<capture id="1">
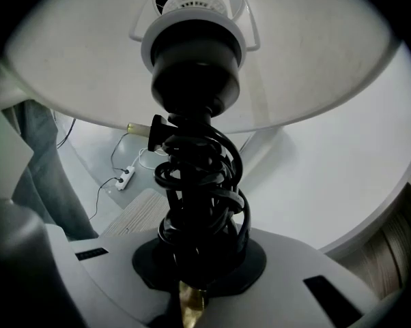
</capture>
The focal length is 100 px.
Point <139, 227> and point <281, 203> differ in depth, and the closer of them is point <139, 227>.
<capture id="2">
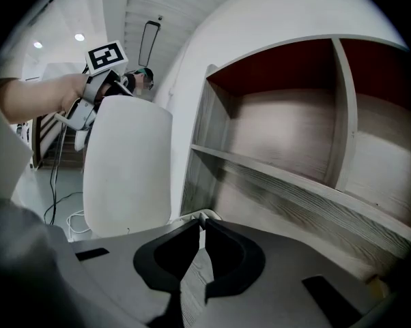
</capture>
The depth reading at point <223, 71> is 0.207 meters.
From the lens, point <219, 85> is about 0.280 meters away.
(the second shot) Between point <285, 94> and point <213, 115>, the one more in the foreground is point <285, 94>.
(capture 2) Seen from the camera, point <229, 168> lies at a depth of 0.332 meters.
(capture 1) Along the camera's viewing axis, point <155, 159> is 0.863 meters out.
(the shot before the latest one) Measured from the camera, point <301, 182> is 0.319 meters away.
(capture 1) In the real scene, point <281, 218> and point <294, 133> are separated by 0.533 meters, point to point.
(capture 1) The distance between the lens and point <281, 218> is 0.321 meters.
